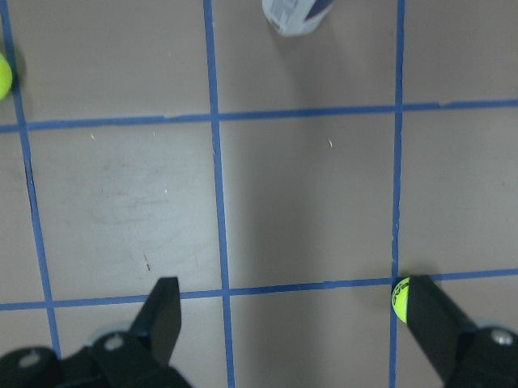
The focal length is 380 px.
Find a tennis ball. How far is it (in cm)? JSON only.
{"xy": [400, 294], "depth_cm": 50.4}
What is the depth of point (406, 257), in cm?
53.3
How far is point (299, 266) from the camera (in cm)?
52.5
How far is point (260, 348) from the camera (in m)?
0.544
